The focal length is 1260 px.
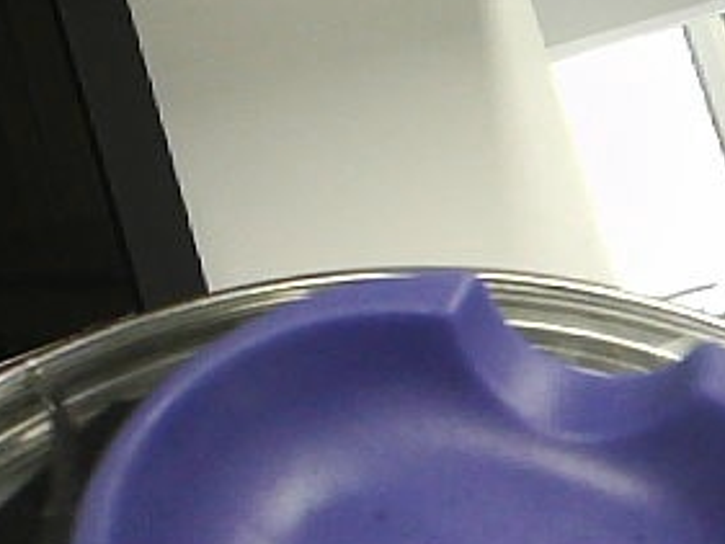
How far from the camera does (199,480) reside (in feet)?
0.297

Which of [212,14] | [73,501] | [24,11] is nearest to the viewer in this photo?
[73,501]

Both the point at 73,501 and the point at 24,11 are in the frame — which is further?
the point at 24,11

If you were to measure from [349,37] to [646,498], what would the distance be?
65.9cm

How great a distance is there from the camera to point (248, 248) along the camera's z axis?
675 mm

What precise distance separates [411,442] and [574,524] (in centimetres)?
1.3

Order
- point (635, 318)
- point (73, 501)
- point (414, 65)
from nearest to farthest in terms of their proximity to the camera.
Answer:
1. point (73, 501)
2. point (635, 318)
3. point (414, 65)

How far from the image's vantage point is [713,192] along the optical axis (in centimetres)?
168.4

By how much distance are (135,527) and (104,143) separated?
1.537 feet

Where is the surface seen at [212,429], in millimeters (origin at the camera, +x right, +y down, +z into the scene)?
(-10, 11, 92)

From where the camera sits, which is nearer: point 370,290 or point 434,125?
point 370,290

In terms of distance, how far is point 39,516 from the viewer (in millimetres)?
87

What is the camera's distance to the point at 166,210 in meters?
0.559

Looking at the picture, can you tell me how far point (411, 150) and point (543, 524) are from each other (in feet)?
2.201

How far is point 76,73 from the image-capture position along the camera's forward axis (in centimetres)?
53.4

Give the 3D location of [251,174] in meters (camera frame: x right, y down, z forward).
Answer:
(-0.059, -0.052, 0.679)

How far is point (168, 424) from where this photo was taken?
0.090 meters

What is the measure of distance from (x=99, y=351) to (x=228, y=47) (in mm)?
544

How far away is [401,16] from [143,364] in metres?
0.638

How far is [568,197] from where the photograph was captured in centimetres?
84.7

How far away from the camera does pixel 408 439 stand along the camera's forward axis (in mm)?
96

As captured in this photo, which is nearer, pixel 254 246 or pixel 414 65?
pixel 254 246

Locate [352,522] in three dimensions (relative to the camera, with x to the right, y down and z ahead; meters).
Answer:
(-0.001, 0.017, 0.092)
